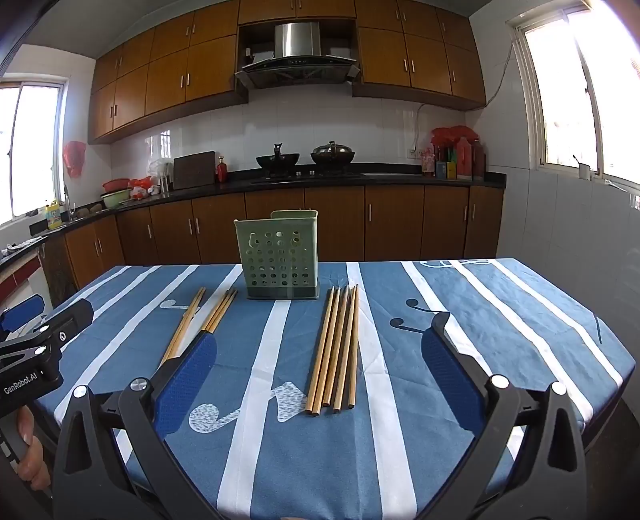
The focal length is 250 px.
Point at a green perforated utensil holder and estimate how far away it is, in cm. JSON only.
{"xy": [279, 248], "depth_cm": 39.7}
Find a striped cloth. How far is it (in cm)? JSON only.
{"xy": [261, 459], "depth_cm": 16.2}
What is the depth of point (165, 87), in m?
1.310
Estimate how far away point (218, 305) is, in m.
0.406
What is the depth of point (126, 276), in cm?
52.6
